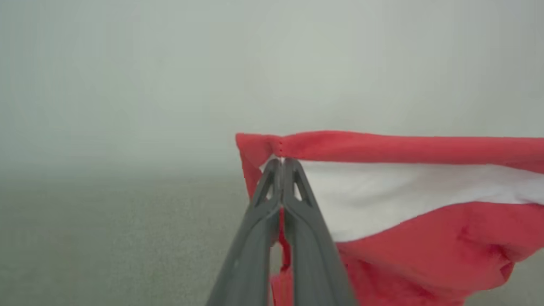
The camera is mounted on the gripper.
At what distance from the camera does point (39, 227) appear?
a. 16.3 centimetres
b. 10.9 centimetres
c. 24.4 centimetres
c

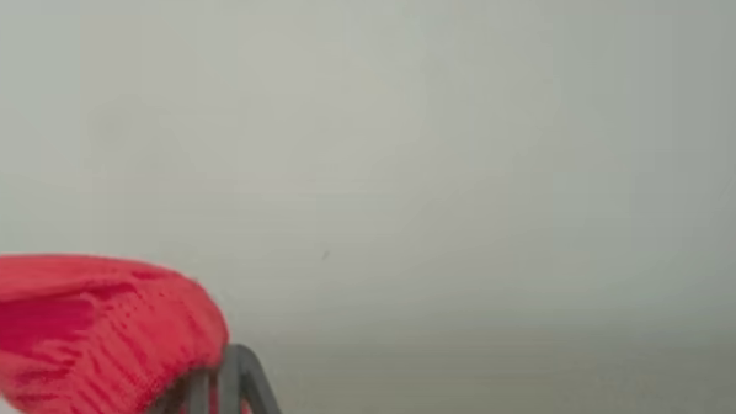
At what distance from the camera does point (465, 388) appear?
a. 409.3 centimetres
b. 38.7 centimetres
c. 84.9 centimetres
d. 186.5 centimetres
b

